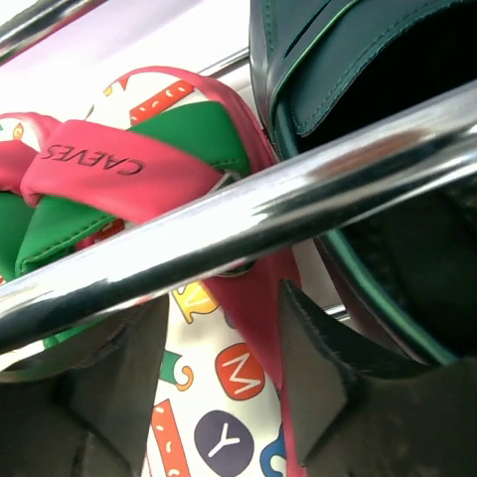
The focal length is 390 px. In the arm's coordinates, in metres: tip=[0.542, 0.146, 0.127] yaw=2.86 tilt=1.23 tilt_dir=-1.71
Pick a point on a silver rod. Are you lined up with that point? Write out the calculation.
Silver rod: at (137, 270)
Going straight down, the gripper lands at: (221, 292)
Gap right in the image: about 0.012 m (measured parallel to the ground, though from here the point appears left of the landing spot)
Gap up in the image: about -0.010 m (measured parallel to the ground, though from here the point appears above the landing spot)
Image right, in the arm's axes = (cos(yaw), sin(yaw)) = (cos(2.86), sin(2.86)) = (-0.961, 0.278)
Image up, in the arm's axes = (-sin(yaw), cos(yaw)) = (-0.278, -0.961)
Move = gap right * image right + gap up * image up = 0.012 * (-0.961, 0.278) + (-0.010) * (-0.278, -0.961) = (-0.009, 0.013) m
Target = tip + move = (0.542, 0.146) + (-0.009, 0.013) = (0.533, 0.159) m
Distance to move = sqrt((-0.009)^2 + 0.013^2) = 0.016 m
Lined up (within 0.02 m)? 0.016 < 0.02, so yes
